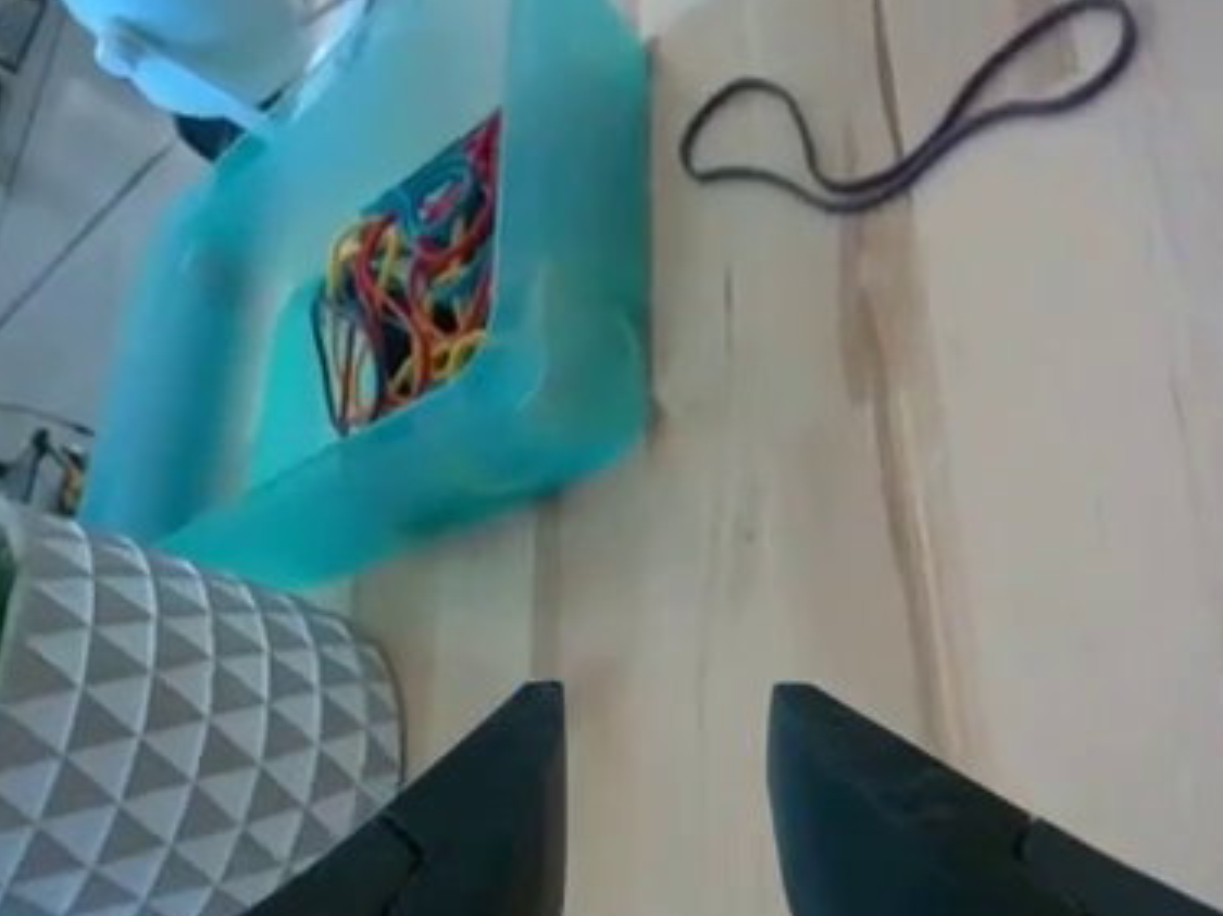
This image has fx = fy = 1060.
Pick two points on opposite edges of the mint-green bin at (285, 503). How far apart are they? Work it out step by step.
Actual size ≈ 19.4 cm
Edge pixels: (365, 40), (365, 565)
Apparent size = 565 - 40 = 525 px
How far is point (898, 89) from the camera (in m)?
0.28
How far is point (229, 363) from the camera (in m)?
0.50
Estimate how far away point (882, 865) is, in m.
0.08
